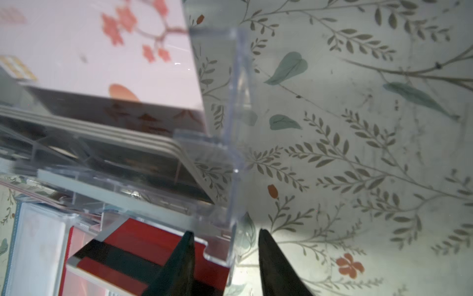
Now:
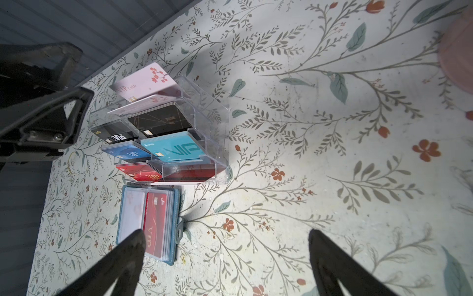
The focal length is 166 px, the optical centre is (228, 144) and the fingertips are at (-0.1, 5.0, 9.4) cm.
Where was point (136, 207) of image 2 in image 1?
[46, 248]
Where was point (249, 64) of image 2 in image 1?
[323, 29]
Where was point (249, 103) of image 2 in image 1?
[310, 111]
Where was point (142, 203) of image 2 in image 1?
[59, 243]
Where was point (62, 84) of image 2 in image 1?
out of view
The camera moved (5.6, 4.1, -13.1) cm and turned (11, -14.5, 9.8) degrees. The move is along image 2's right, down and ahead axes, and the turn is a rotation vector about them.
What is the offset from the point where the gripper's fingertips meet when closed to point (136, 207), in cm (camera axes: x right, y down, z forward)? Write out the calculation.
Same point in image 1: (46, 248)
Lens distortion: small
Corrected for the turn = (46, 248) rotated by (-11, 14.5, -9.8) degrees = (121, 296)
Parallax in y = 296 - 207 = 89 px
Pixels from centre = 296 - 144 = 152 px
Depth = (focal length × move down - pixels from centre × move ahead) / parallax = (166 × 4.1 - 152 × (-13.1)) / 89 = (680.6 - (-1991.2)) / 89 = 2671.8 / 89 = 30.0 cm
Right of the camera ≈ -16.5 cm
Down from the camera ≈ 10.7 cm
From the fingertips = (right, down, depth) - fingertips = (-16.5, 10.7, 30.0) - (-0.1, 5.0, 9.4) = (-16.4, 5.7, 20.6) cm
Would closing now pinch that exact spot? no
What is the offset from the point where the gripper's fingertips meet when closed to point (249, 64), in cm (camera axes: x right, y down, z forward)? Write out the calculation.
Same point in image 1: (323, 29)
Lens distortion: small
Corrected for the turn = (323, 29) rotated by (-11, 14.5, -9.8) degrees = (351, 38)
Parallax in x = 351 - 249 = 102 px
Pixels from centre = 351 - 228 = 123 px
Depth = (focal length × move right - pixels from centre × move ahead) / parallax = (166 × 5.6 - 123 × (-13.1)) / 102 = (929.6 - (-1611.3)) / 102 = 2540.9 / 102 = 24.9 cm
Right of the camera ≈ 3.3 cm
Down from the camera ≈ -11.2 cm
From the fingertips = (right, down, depth) - fingertips = (3.3, -11.2, 24.9) - (-0.1, 5.0, 9.4) = (3.4, -16.2, 15.5) cm
Would closing now pinch that exact spot? no
